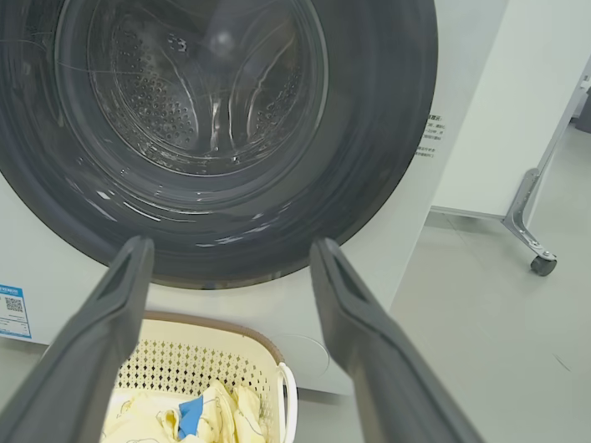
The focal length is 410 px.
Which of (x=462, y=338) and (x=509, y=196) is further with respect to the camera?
(x=509, y=196)

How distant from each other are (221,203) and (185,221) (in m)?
0.052

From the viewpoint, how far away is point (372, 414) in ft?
0.249

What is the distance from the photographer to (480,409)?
75.6 cm

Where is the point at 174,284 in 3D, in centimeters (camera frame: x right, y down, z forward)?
(-15.5, 8.1, 51.2)

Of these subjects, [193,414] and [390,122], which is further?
[193,414]

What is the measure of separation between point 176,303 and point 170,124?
25.3 cm

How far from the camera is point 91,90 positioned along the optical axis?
444 millimetres

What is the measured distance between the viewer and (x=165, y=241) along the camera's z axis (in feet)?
1.591

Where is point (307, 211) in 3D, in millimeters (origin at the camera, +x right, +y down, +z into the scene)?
(10, -11, 471)

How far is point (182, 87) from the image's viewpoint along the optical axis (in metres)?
0.469

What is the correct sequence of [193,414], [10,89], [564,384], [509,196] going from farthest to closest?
[509,196] > [564,384] > [193,414] > [10,89]

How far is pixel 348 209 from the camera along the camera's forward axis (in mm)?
461

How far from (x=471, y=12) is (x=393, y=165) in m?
0.162

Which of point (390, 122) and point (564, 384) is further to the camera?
point (564, 384)

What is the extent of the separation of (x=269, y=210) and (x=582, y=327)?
898 mm

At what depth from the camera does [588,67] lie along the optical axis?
44.08 inches

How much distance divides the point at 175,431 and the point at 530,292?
0.938 meters

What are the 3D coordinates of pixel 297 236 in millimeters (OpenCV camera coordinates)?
(-1, 17, 479)

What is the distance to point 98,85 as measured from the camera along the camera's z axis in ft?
1.466

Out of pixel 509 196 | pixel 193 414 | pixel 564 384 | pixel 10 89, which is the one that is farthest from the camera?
pixel 509 196

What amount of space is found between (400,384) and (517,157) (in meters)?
1.314

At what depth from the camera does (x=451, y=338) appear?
0.906 m
